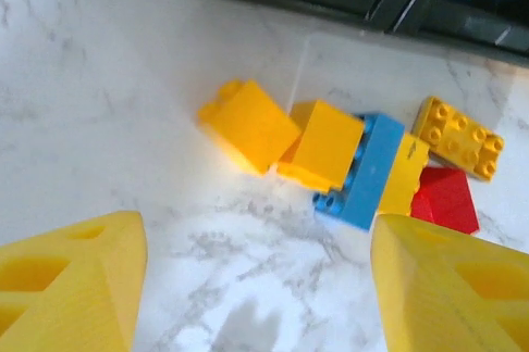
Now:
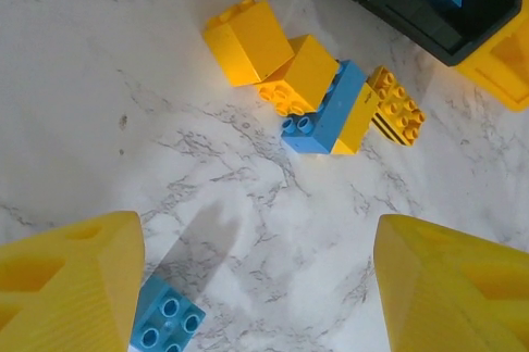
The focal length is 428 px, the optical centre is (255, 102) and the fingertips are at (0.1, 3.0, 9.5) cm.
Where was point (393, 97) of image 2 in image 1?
[453, 131]
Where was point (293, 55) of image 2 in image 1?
[300, 133]
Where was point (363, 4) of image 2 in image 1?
[390, 34]
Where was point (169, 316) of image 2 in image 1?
out of view
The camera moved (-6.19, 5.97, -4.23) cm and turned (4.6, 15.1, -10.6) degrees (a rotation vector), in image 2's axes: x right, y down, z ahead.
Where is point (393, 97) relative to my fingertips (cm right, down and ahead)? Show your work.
In image 1: (453, 131)
Lens distortion: small
Corrected for the turn = (453, 131) rotated by (-4.6, -15.1, 10.6) degrees = (319, 186)
Disparity in y = 186 - 97 = 89 px
Pixels from centre = 186 - 102 = 84 px
Depth = (focal length * move down - pixels from centre * move ahead) / disparity = (428 * 5.97 - 84 * (-4.23)) / 89 = (2555.16 - (-355.32)) / 89 = 2910.48 / 89 = 32.7 cm
Right of the camera = (x - centre x) * depth / focal length = (393 - 255) * 32.7 / 428 = 10.5 cm
Down from the camera = (y - centre y) * depth / focal length = (97 - 102) * 32.7 / 428 = -0.4 cm
From the fingertips = (right, down, depth) - fingertips = (10.5, -0.4, 32.7) - (0.1, 3.0, 9.5) = (10.4, -3.4, 23.2) cm
If I closed now, would that point be between the fingertips? no
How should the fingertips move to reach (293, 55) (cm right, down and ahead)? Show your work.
In image 1: (300, 133)
Lens distortion: small
Corrected for the turn = (300, 133) rotated by (-4.6, -15.1, 10.6) degrees = (177, 166)
Disparity in x = 177 - 293 = -116 px
Pixels from centre = 177 - 255 = -78 px
Depth = (focal length * move right - pixels from centre * move ahead) / disparity = (428 * (-6.19) - (-78) * (-4.23)) / (-116) = (-2649.32 - 329.94) / (-116) = -2979.26 / (-116) = 25.7 cm
Right of the camera = (x - centre x) * depth / focal length = (293 - 255) * 25.7 / 428 = 2.3 cm
Down from the camera = (y - centre y) * depth / focal length = (55 - 102) * 25.7 / 428 = -2.8 cm
From the fingertips = (right, down, depth) - fingertips = (2.3, -2.8, 25.7) - (0.1, 3.0, 9.5) = (2.2, -5.8, 16.2) cm
If I closed now, would that point be between the fingertips? no
